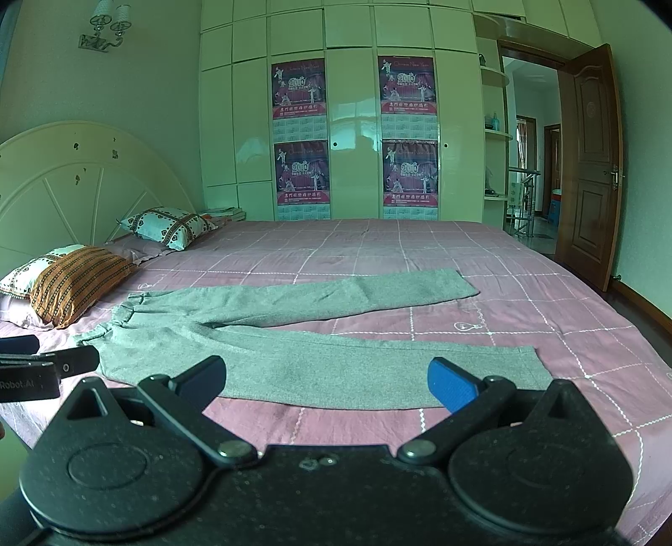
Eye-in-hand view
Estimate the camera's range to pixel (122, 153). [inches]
49.6 inches
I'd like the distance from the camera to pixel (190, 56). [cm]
166.1 centimeters
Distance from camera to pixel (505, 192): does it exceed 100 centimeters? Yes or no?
yes
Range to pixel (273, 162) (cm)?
207.6 centimeters
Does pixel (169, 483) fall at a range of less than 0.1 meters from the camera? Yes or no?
yes
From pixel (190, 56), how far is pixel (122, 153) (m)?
1.067 meters
